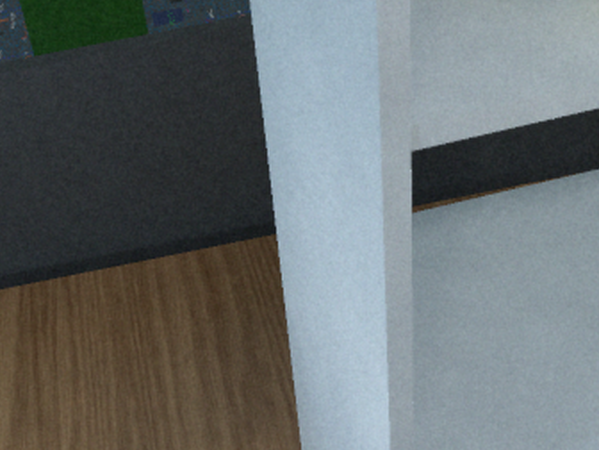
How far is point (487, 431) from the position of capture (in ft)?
1.614

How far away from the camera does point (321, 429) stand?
0.612 metres

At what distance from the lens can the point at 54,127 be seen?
902 mm

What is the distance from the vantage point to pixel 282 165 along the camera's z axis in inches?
20.76

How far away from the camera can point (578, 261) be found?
1.906 ft

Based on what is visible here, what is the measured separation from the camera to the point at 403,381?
0.403 m

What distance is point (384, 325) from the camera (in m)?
0.385

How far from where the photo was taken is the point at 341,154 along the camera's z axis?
1.271 ft
